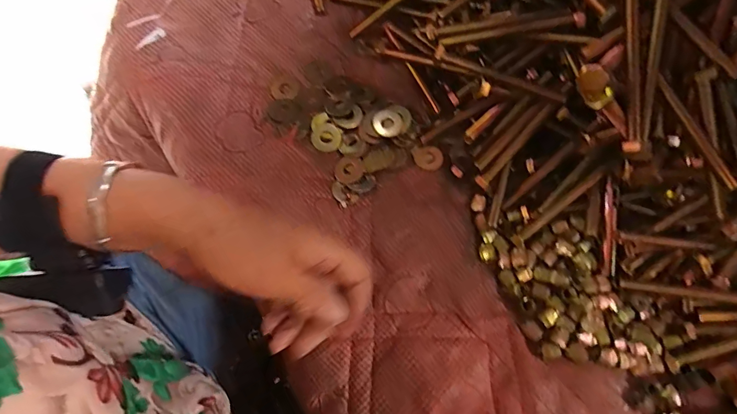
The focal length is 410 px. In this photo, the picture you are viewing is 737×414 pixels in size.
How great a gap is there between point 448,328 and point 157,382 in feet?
0.729

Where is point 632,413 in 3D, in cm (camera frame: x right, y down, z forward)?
(18.4, 14.4, 28.6)

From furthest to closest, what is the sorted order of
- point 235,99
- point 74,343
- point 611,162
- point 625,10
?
point 235,99, point 611,162, point 625,10, point 74,343

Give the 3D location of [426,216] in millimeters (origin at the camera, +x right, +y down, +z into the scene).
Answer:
(46, 8, 325)

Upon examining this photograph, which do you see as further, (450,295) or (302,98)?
(302,98)

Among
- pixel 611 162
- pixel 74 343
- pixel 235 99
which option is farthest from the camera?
pixel 235 99

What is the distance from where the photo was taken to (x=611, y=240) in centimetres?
31.6

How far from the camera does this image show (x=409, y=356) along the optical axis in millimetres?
287

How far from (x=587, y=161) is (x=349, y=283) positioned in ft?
0.672

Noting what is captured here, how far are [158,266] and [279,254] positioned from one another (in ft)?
0.647

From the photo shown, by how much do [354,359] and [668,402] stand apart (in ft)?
0.726

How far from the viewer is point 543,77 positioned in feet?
1.044

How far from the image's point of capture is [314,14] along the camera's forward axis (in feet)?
1.250

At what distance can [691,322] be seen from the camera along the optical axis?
0.972 feet

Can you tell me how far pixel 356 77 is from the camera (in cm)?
36.1

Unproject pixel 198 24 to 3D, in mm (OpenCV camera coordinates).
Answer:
(-152, -163, 367)

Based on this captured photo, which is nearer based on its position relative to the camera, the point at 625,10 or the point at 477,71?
the point at 625,10

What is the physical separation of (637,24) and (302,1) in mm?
275

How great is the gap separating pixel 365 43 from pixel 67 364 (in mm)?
324

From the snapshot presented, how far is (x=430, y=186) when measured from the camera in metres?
0.336

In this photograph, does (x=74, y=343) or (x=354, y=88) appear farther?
(x=354, y=88)

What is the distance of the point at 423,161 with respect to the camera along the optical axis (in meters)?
0.343

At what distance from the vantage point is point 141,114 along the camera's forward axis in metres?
0.363
